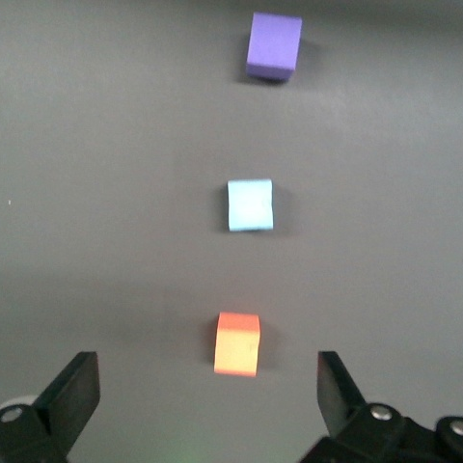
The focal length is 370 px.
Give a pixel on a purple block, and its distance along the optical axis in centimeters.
x=273, y=45, 46.1 cm
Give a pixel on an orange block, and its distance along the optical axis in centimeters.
x=236, y=343, 52.2 cm
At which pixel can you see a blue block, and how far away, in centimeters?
x=250, y=204, 50.1 cm
